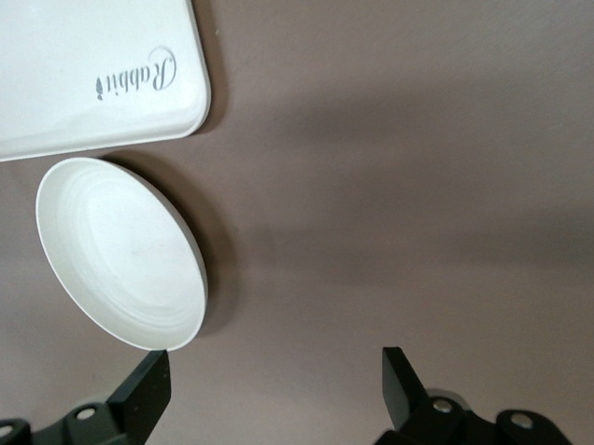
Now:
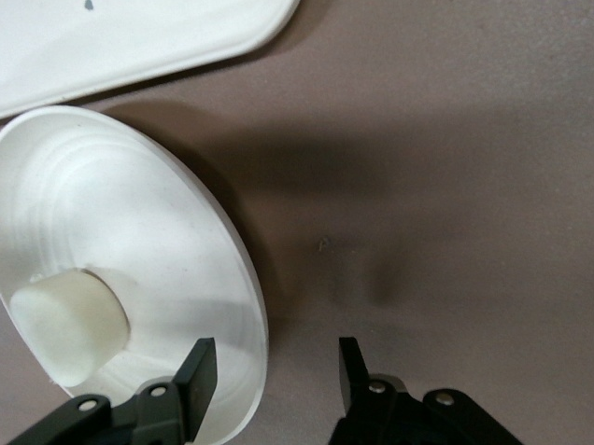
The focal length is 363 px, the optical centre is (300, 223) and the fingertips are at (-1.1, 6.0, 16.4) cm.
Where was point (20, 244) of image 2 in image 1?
[61, 241]
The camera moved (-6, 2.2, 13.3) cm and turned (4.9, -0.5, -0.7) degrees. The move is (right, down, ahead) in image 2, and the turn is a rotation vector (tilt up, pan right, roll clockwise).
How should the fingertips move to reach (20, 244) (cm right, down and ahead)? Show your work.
Same point in image 1: (61, 241)
Lens distortion: small
Without the rotation = (61, 241) rotated by (-4.9, 0.5, 0.7) degrees = (63, 269)
Disparity in x = 63 - 20 = 43 px
Pixels from centre = 63 - 300 = -237 px
Depth = (focal length · move right - pixels from centre · move ahead) / disparity = (363 · (-6) - (-237) · 13.3) / 43 = (-2178 - (-3152.1)) / 43 = 974.1 / 43 = 22.7 cm
Right of the camera ≈ -17.8 cm
Down from the camera ≈ 1.4 cm
Offset = (right, down, depth) - fingertips = (-17.8, 1.4, 22.7) - (-1.1, 6.0, 16.4) = (-16.7, -4.6, 6.3) cm
Would the fingertips close on that exact spot? no
